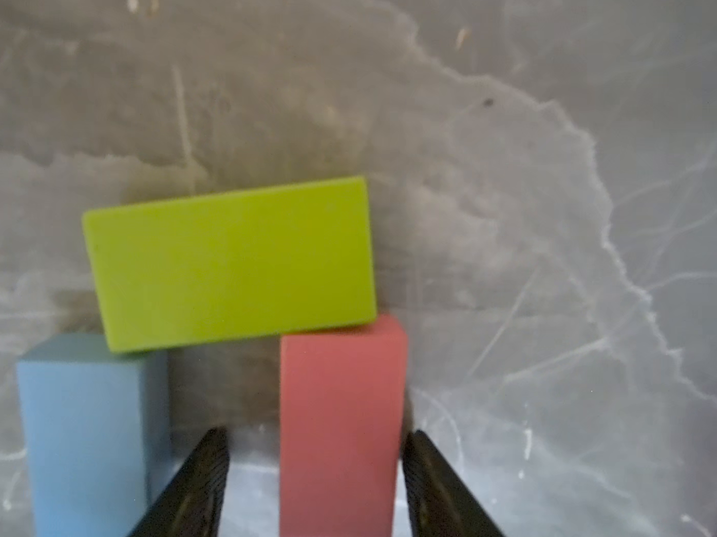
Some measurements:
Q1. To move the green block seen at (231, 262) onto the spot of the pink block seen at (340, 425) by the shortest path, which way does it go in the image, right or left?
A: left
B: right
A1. B

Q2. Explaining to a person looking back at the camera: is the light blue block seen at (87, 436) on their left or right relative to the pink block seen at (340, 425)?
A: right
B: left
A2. A

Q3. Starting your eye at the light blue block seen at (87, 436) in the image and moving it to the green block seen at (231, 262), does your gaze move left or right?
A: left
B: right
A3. B

